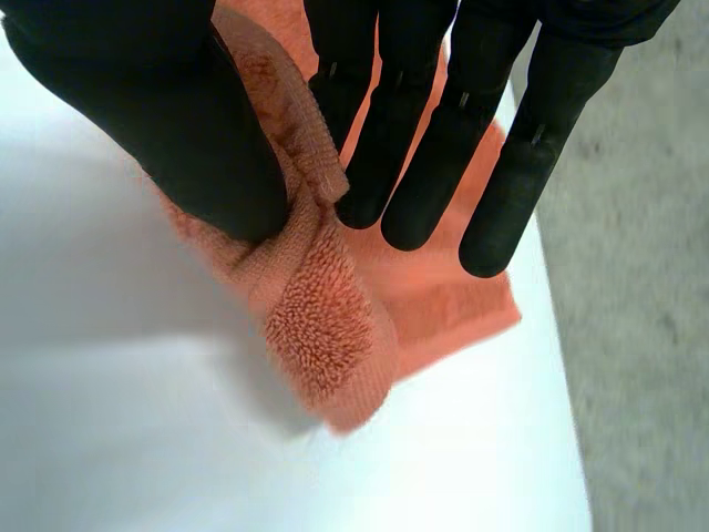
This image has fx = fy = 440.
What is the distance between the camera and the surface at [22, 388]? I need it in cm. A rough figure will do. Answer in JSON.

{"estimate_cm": 13}

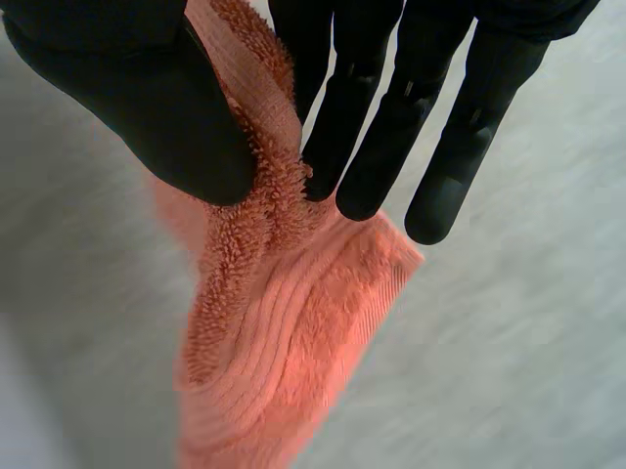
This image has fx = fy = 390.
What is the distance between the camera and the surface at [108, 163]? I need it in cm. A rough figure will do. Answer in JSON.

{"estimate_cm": 55}

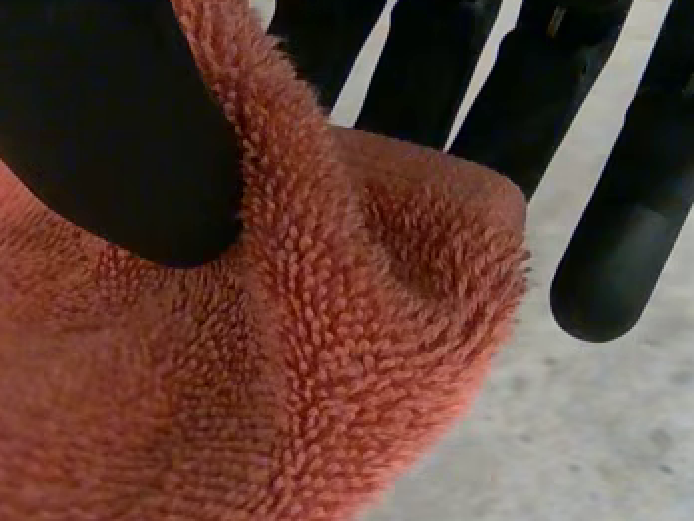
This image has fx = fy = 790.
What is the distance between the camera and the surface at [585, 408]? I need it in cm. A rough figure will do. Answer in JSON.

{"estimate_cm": 56}

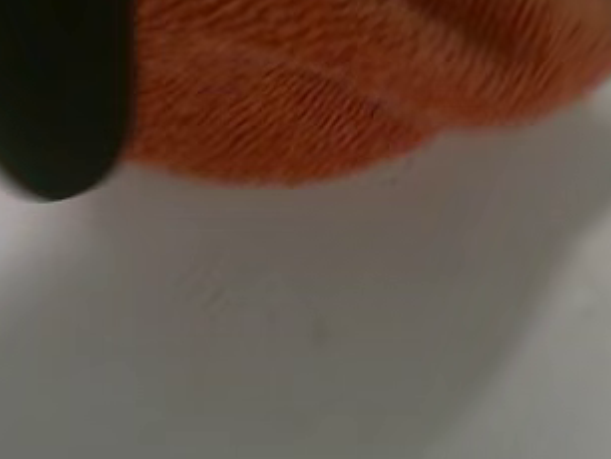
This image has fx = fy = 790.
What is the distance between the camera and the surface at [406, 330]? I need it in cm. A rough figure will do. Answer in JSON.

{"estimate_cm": 14}

